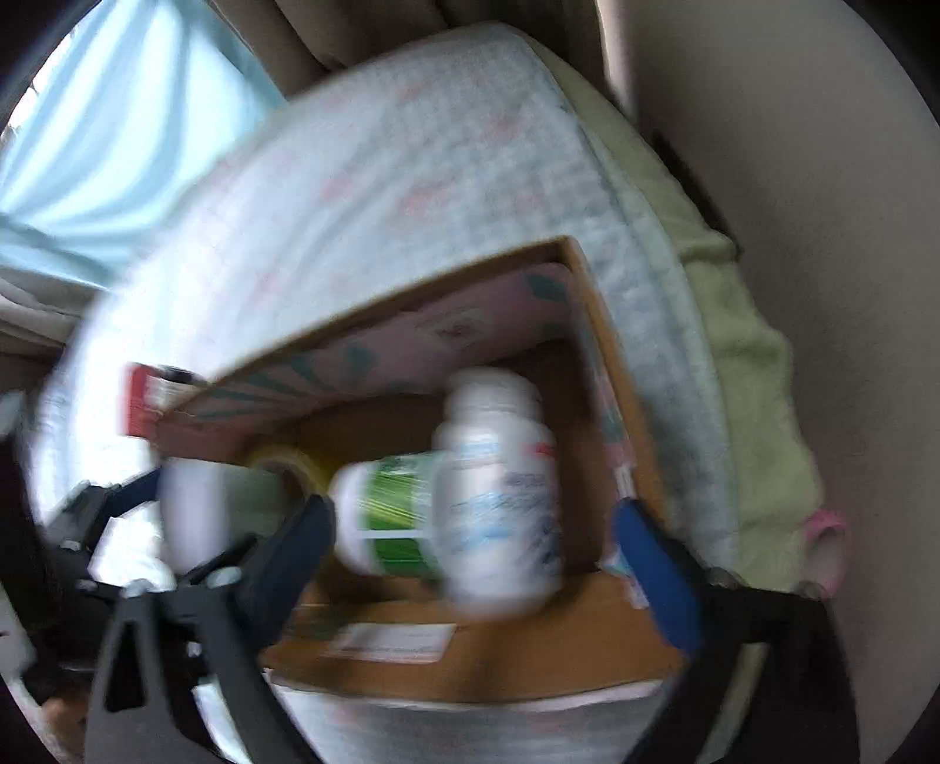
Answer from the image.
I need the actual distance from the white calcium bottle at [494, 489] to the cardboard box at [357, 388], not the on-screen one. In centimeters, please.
10.5 centimeters.
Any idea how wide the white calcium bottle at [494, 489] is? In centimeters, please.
6.0 centimeters.
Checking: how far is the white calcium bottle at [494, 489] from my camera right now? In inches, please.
6.5 inches.
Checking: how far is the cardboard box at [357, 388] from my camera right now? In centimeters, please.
21.3 centimeters.
